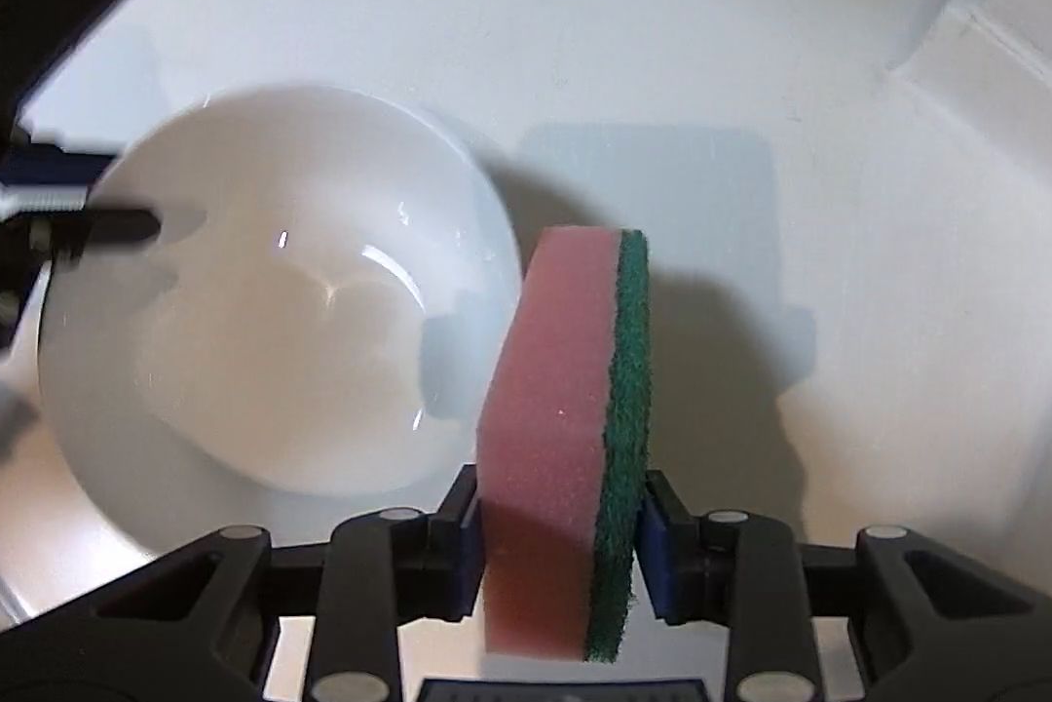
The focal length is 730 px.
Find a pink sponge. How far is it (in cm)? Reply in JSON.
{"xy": [556, 421], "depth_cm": 11.7}
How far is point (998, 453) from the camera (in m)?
0.259
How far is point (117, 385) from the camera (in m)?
0.214
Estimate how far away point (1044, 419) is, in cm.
26.4
